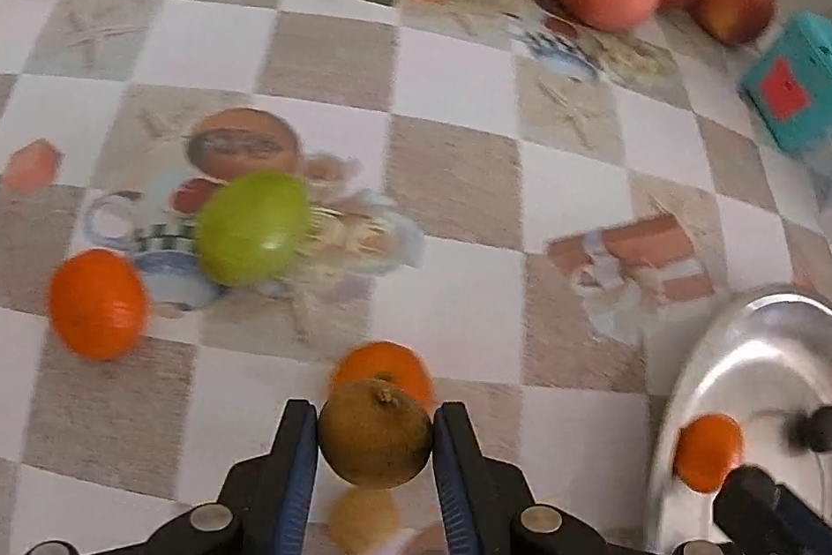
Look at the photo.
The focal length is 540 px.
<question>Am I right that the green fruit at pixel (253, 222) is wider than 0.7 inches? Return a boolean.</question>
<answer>true</answer>
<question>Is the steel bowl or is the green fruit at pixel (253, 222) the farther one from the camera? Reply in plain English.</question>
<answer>Between the steel bowl and the green fruit at pixel (253, 222), the more distant from the lens is the steel bowl.</answer>
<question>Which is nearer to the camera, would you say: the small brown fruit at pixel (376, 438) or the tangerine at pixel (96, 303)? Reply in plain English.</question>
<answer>Looking at the small brown fruit at pixel (376, 438) and the tangerine at pixel (96, 303), what sits nearer the lens is the small brown fruit.</answer>
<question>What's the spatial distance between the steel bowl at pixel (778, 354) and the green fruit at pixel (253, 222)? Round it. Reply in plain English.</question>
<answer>Between the steel bowl at pixel (778, 354) and the green fruit at pixel (253, 222), the distance is 11 inches.</answer>
